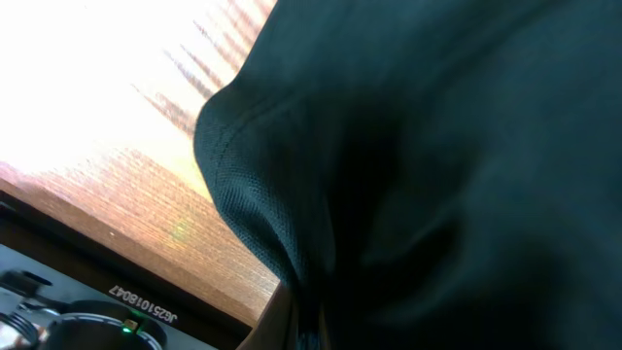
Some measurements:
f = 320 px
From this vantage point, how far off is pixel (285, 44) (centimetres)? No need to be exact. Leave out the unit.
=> 12
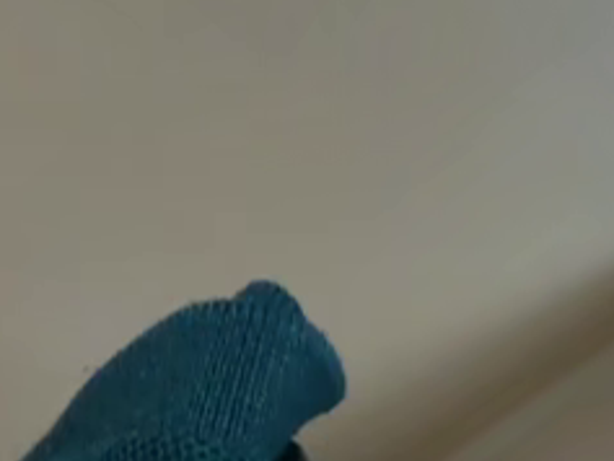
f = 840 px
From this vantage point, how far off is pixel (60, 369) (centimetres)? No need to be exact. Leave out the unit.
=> 59
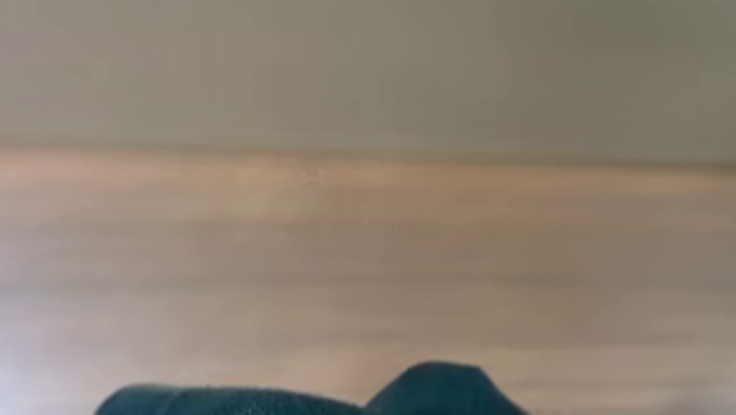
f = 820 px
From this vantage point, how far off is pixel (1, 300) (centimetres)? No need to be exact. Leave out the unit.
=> 51
